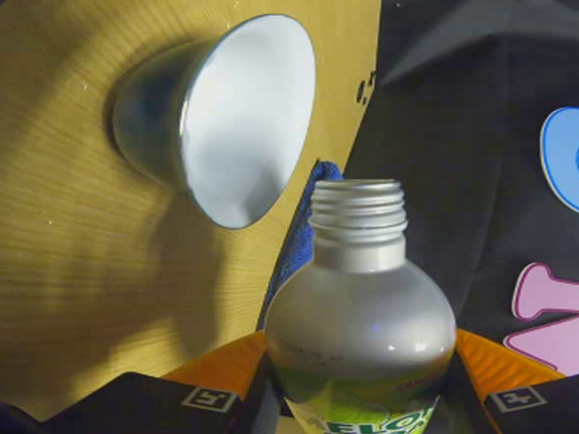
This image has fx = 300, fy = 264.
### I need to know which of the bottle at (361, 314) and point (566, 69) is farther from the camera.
Point (566, 69) sits farther back.

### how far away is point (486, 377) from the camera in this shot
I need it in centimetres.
The camera is 7.1 centimetres from point (486, 377).

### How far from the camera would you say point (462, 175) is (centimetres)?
Estimated at 45.8 centimetres.

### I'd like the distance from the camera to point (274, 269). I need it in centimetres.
Close to 31.8 centimetres.

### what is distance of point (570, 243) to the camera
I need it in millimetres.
Around 330 millimetres.

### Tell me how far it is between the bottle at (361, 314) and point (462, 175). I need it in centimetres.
Roughly 48.1 centimetres.

